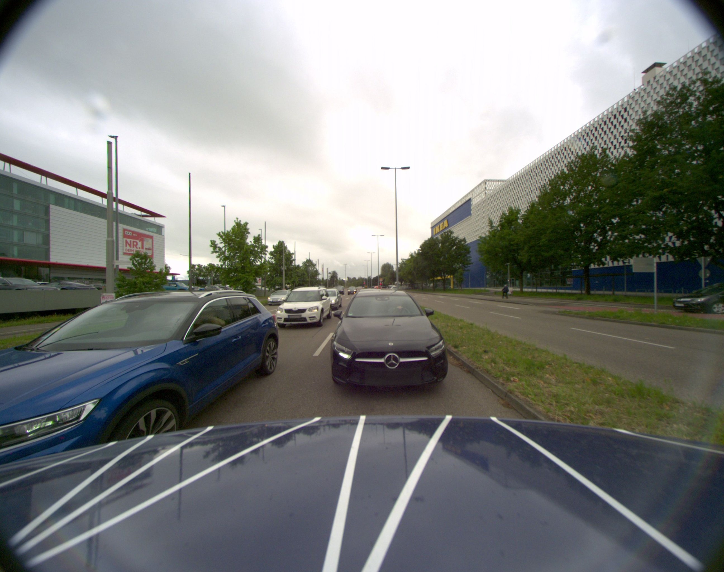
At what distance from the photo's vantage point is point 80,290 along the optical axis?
1900cm

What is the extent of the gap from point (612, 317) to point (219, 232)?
36.2 metres

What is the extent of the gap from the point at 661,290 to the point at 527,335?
134 feet

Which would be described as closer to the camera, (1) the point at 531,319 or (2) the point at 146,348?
(2) the point at 146,348

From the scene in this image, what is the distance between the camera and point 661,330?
31.2 feet

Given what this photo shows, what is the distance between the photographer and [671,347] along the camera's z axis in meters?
6.70

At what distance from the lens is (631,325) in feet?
34.5

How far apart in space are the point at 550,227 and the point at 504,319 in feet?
71.1

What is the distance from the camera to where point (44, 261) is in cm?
5401

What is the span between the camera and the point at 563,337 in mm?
8015

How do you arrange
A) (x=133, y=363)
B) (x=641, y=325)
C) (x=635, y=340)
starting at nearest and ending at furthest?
1. (x=133, y=363)
2. (x=635, y=340)
3. (x=641, y=325)

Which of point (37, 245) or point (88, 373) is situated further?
point (37, 245)

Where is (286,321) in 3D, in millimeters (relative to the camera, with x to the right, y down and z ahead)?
(-2855, 1225, 9398)

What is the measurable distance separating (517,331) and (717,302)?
13406 mm

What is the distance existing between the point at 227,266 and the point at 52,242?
6368 cm

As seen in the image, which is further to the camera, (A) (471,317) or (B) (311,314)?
(A) (471,317)

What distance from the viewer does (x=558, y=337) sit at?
8014 millimetres

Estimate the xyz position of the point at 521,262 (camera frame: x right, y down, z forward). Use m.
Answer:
(24.40, -4.05, 39.35)

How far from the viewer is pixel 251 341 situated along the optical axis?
12.9ft

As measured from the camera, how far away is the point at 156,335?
365 cm

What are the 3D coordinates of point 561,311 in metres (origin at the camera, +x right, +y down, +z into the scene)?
(13.67, 1.54, 17.53)

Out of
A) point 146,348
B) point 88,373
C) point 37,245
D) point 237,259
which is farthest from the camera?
point 37,245

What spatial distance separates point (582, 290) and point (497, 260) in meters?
11.6
